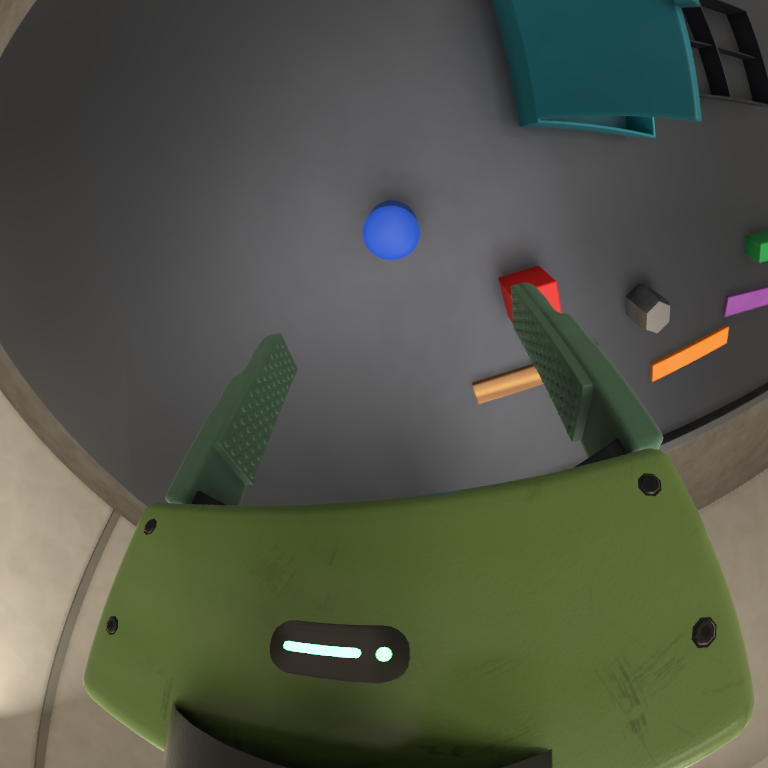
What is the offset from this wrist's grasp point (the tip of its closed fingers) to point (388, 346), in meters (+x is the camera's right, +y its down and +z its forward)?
(0.000, -0.020, 0.244)

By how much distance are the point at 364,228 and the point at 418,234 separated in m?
0.05

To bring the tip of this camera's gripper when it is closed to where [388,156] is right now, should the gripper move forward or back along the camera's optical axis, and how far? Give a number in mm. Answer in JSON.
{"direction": "forward", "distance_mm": 112}

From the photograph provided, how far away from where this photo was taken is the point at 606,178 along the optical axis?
0.24 m

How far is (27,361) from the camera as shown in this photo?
429 mm

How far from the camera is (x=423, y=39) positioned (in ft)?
0.58

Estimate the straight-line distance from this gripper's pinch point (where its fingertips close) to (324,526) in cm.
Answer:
10.8

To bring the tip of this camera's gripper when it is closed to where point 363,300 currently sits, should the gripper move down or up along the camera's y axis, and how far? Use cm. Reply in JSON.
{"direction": "up", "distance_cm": 6.7}

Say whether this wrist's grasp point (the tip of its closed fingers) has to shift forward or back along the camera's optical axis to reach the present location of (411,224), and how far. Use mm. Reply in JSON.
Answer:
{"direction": "forward", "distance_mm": 110}

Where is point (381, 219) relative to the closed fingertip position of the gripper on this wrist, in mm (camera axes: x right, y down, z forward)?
(-7, -113, 108)

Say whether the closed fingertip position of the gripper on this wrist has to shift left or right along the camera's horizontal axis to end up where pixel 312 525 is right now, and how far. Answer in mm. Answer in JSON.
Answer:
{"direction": "left", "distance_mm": 17}

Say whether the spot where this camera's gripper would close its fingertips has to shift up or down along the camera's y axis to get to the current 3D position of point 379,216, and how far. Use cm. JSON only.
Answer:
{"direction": "up", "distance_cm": 11.5}

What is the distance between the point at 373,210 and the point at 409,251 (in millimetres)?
49

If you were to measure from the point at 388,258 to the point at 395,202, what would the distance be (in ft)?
0.19

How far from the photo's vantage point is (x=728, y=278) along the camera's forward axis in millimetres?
273

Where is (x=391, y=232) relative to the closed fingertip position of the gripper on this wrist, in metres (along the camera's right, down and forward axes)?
(0.001, -0.104, 0.114)

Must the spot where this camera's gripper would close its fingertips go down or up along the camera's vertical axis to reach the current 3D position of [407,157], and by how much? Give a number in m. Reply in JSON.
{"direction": "up", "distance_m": 0.187}

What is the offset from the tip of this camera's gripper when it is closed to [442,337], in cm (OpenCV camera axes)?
(6.3, -3.0, 23.3)

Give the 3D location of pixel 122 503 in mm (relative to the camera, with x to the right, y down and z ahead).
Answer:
(-2859, 1306, 2625)

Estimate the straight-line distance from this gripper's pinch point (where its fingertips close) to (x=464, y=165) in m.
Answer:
0.23
